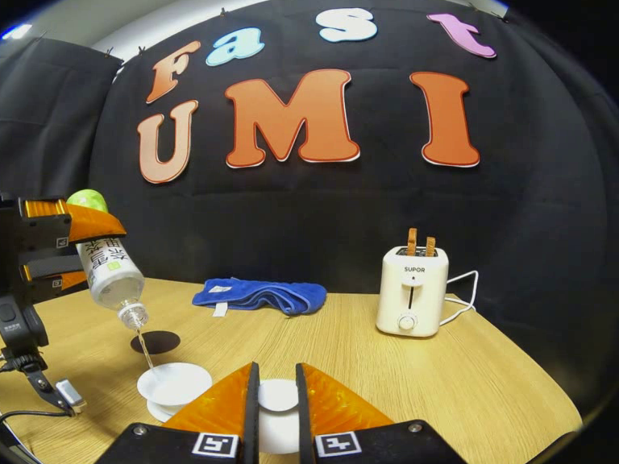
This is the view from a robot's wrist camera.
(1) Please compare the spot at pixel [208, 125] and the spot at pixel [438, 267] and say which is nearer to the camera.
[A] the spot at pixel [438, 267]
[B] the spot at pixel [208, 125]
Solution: A
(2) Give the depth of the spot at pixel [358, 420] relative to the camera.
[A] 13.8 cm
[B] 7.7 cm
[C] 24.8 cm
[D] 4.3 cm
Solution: B
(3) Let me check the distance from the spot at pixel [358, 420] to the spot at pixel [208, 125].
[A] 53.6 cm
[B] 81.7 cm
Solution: B
